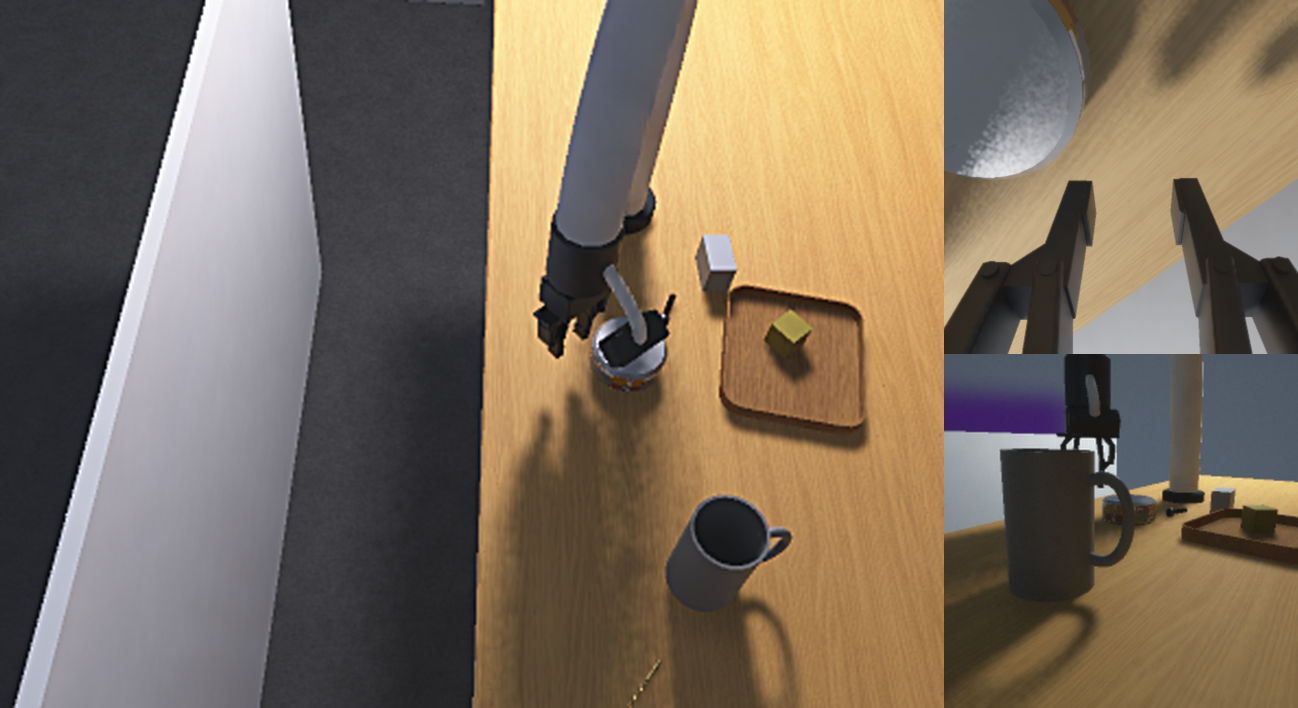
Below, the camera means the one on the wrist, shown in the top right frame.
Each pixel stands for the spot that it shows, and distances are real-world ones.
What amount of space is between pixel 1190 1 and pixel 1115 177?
9.1 centimetres

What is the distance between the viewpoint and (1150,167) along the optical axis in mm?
159

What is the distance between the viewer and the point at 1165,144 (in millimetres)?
150

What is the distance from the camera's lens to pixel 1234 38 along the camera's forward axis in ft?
0.396

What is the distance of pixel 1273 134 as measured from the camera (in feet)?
0.477

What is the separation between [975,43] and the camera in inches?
3.62

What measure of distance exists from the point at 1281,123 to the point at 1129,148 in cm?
7.8

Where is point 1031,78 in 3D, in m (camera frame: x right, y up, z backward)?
(-0.030, 0.033, -0.098)

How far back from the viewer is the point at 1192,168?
0.521ft

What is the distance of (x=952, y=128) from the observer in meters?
0.109

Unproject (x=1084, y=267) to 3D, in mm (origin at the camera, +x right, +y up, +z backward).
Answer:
(-26, -66, -209)

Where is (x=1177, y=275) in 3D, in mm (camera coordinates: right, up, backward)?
(139, -246, -708)

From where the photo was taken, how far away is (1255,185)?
0.538ft

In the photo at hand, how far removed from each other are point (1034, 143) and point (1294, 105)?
4.81 inches

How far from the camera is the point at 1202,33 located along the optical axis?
0.120 metres

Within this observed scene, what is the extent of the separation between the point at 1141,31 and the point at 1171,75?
0.023m

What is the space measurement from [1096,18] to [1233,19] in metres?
0.056
